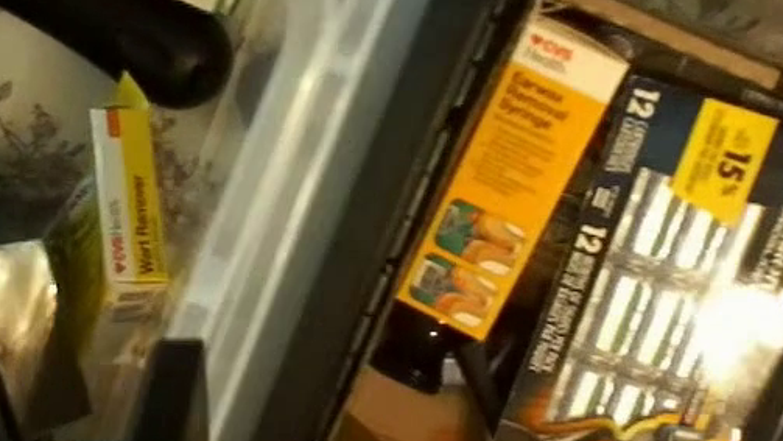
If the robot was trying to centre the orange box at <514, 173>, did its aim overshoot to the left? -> yes
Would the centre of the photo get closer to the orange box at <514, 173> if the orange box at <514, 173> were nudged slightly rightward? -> no
